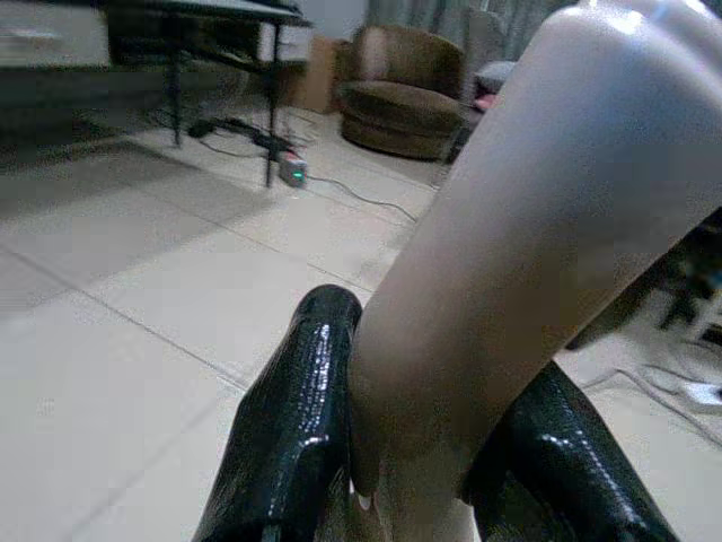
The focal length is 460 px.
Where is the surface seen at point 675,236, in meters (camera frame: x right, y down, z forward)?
(0.042, -0.004, 0.061)

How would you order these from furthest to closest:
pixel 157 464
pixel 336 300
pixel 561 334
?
pixel 157 464
pixel 336 300
pixel 561 334

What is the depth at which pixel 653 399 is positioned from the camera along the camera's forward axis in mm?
1083

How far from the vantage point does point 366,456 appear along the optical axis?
67 millimetres

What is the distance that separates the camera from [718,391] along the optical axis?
3.588 feet

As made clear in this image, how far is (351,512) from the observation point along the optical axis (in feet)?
0.220

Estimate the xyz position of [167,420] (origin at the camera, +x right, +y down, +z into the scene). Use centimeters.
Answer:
(-36.0, 28.7, 83.6)

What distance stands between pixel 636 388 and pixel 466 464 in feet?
4.122

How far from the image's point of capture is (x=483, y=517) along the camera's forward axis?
66 millimetres

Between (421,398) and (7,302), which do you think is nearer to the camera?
(421,398)

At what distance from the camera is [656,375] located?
115.5 centimetres

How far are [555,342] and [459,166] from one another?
26 mm

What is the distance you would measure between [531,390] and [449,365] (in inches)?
0.49

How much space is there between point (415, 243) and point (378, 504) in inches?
1.64

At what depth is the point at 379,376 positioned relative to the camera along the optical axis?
6.1cm

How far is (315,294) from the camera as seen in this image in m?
0.081

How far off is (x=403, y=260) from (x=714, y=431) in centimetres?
131.1

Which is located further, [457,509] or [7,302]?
[7,302]

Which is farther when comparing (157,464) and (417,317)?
(157,464)

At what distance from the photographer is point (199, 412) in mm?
861

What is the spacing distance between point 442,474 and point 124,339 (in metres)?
1.042

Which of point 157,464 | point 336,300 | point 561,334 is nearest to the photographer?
point 561,334

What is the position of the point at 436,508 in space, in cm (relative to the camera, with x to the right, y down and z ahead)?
(1.1, 3.7, 6.9)
